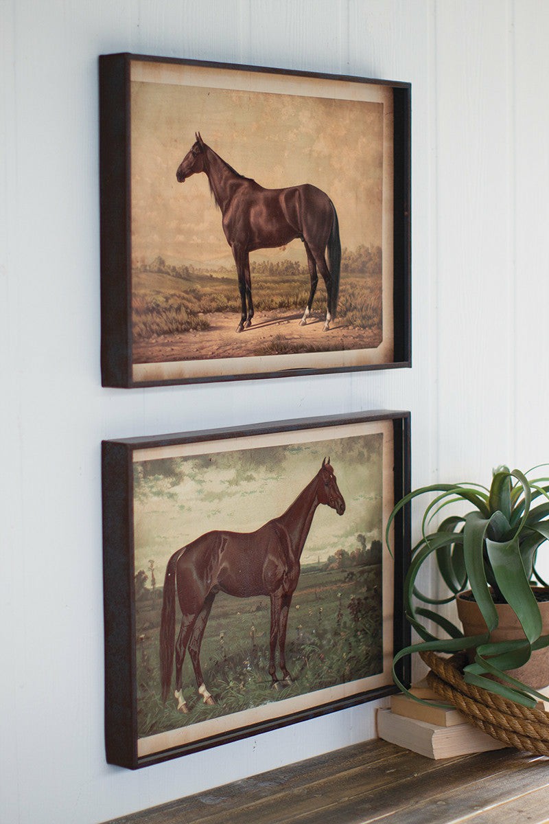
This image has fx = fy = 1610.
Q: Which is nearer in depth, the point at (486, 36) or the point at (68, 493)?
A: The point at (68, 493).
Q: If you stretched a string from the point at (136, 183) straight to the framed horse print seen at (248, 580), how long would it be, in feet?
A: Roughly 1.6 ft.
Q: Find the distance between the point at (136, 183) and the camera. Report lengths in feet.
A: Roughly 5.8 ft.
